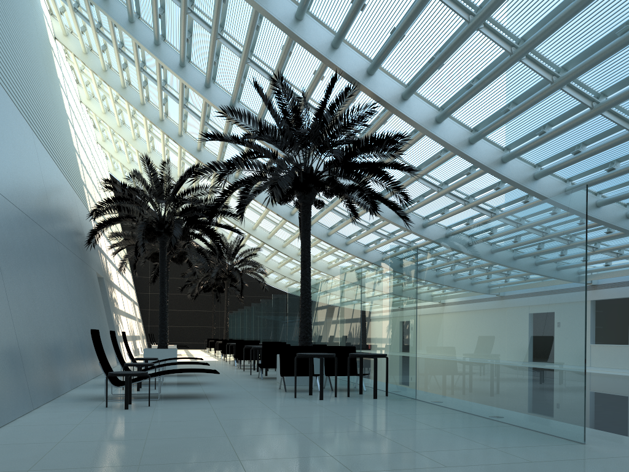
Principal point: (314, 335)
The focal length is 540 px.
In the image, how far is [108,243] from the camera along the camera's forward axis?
83.9ft

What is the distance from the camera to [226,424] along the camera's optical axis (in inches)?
252

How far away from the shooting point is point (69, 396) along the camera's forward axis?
9.25 metres

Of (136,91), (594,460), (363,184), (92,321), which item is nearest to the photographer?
(594,460)

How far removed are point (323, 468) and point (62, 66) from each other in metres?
24.3

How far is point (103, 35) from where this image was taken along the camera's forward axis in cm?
1928

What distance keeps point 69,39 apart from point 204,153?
681 centimetres

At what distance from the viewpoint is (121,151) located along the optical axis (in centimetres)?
3435

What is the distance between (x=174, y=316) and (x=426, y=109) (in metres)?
31.7

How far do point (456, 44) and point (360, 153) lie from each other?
268cm

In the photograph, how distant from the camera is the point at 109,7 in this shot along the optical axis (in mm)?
16356

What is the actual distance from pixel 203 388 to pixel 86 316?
5.15m

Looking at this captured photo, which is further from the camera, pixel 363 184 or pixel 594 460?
pixel 363 184

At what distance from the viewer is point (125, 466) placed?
4.33 metres

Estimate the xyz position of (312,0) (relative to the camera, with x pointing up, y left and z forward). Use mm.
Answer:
(7154, 46, 11429)

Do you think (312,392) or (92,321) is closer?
(312,392)

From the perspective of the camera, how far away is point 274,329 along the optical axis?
2013 cm

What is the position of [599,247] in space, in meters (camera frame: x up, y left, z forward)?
(2.86, -9.25, 17.36)

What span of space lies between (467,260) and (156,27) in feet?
43.4

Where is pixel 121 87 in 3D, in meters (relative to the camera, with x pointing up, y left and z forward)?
(10.28, 8.01, 22.19)

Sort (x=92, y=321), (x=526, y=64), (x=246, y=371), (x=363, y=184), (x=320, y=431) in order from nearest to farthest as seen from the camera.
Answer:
(x=320, y=431)
(x=526, y=64)
(x=363, y=184)
(x=92, y=321)
(x=246, y=371)

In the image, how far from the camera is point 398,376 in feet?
30.1

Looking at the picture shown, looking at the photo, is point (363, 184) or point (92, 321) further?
point (92, 321)
